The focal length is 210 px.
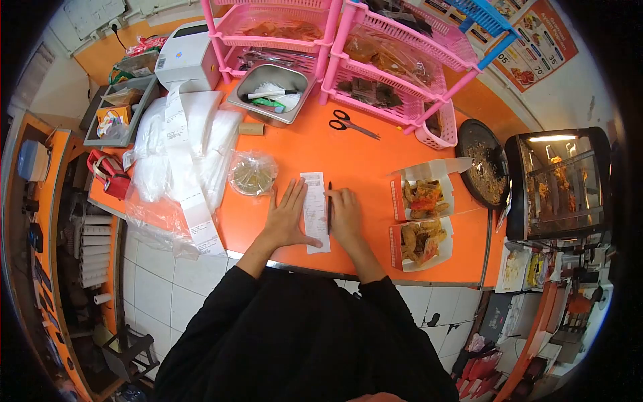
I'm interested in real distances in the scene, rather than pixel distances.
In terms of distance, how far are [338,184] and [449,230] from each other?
1.137 ft

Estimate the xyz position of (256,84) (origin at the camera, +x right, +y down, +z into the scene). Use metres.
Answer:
(-0.144, -0.315, 0.486)

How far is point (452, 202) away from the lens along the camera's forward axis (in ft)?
1.590

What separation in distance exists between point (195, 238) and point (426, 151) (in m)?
0.686

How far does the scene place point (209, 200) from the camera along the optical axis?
0.436 meters

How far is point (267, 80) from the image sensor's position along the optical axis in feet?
1.614

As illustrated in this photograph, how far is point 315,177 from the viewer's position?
504 millimetres

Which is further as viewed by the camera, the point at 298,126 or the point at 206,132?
the point at 298,126

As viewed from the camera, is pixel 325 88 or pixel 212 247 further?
pixel 325 88

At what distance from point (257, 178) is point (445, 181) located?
1.678ft

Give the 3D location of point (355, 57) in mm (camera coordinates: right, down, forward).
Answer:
(108, -340, 398)

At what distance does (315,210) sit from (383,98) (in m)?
0.397

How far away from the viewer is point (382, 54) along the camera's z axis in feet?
1.223

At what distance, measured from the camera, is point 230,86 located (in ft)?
1.680

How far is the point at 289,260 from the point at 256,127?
1.100 feet

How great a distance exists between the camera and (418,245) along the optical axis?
45.0 centimetres

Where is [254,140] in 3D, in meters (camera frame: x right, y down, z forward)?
(-0.141, -0.153, 0.500)

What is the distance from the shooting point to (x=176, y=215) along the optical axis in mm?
413

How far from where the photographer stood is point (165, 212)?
0.426 m

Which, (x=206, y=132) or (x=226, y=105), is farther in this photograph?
(x=226, y=105)

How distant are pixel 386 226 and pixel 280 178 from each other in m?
0.296
